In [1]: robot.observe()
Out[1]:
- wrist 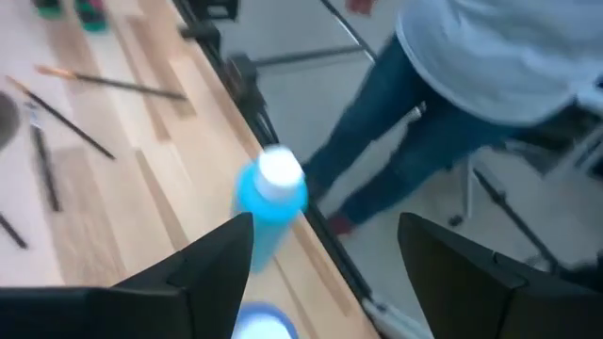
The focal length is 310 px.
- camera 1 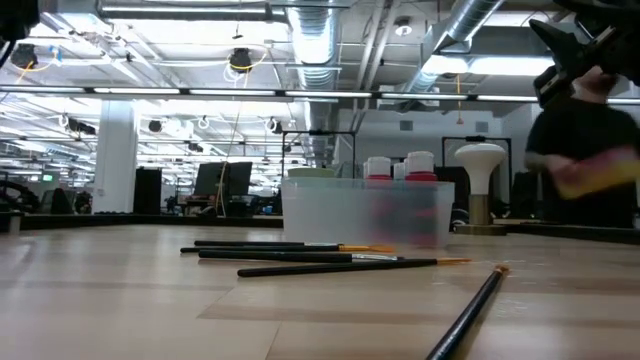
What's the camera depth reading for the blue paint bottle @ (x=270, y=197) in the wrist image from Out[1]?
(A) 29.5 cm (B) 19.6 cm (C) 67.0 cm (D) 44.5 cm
(B) 19.6 cm
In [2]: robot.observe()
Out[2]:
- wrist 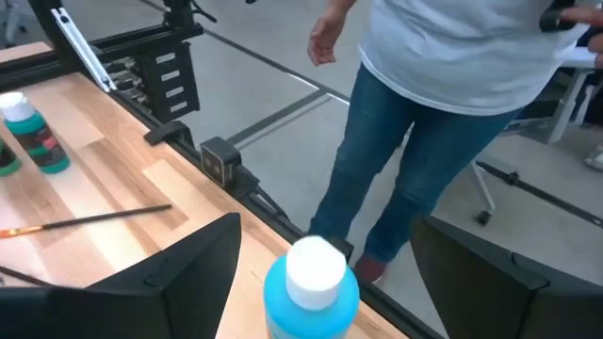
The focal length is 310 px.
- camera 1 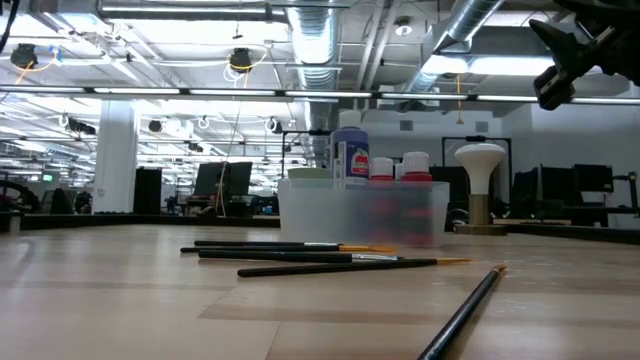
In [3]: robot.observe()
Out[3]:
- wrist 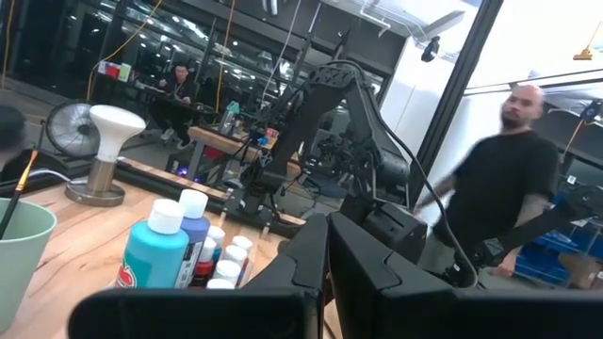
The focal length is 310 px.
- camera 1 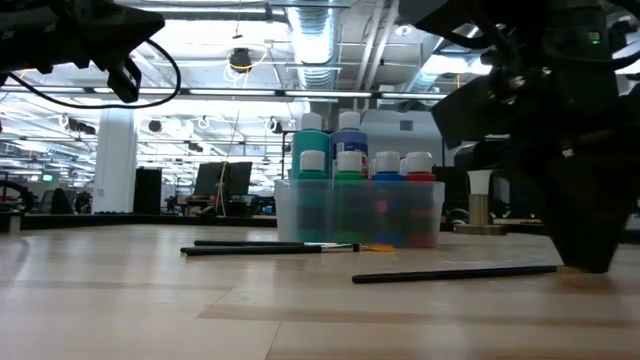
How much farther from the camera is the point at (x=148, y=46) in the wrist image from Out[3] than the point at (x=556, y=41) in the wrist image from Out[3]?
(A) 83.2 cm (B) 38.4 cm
(A) 83.2 cm
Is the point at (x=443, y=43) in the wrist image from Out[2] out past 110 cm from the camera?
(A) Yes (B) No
(B) No
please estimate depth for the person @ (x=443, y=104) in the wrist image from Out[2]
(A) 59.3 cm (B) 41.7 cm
(A) 59.3 cm
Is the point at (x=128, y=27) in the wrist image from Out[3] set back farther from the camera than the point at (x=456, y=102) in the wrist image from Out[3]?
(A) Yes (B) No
(A) Yes
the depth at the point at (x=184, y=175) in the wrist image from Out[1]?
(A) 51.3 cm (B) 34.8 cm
(B) 34.8 cm
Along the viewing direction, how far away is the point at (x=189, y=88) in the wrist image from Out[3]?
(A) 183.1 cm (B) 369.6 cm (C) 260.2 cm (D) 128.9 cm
(B) 369.6 cm
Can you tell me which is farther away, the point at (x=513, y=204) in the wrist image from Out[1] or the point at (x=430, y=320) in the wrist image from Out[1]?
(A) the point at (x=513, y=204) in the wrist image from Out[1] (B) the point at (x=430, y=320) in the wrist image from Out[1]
(A) the point at (x=513, y=204) in the wrist image from Out[1]
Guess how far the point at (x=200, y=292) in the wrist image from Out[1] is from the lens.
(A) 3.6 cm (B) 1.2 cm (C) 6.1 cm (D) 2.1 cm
(C) 6.1 cm
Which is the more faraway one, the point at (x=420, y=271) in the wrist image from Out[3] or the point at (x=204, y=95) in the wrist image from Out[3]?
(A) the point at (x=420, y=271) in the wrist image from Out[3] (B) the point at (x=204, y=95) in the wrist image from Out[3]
(B) the point at (x=204, y=95) in the wrist image from Out[3]
